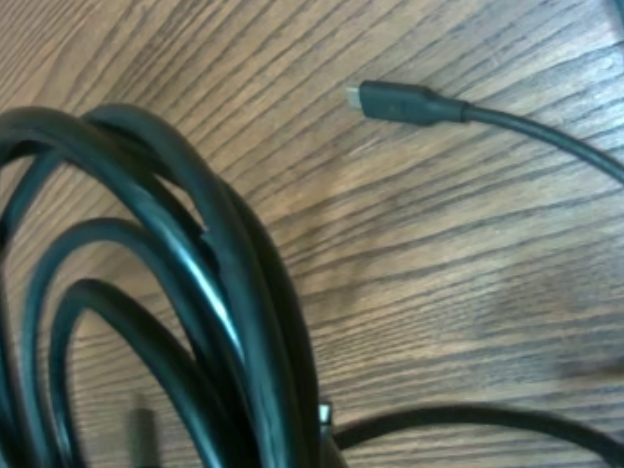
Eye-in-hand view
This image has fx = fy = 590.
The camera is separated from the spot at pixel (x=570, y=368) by 16.7 cm.
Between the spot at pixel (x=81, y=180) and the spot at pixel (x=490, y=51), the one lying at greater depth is the spot at pixel (x=81, y=180).
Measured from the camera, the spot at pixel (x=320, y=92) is 20.6 cm away.
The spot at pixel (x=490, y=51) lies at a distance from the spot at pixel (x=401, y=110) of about 3.1 cm.
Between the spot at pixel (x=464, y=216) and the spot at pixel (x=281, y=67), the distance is 8.8 cm.
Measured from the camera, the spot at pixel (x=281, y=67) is 21.5 cm away.
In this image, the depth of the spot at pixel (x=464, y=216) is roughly 18.1 cm.
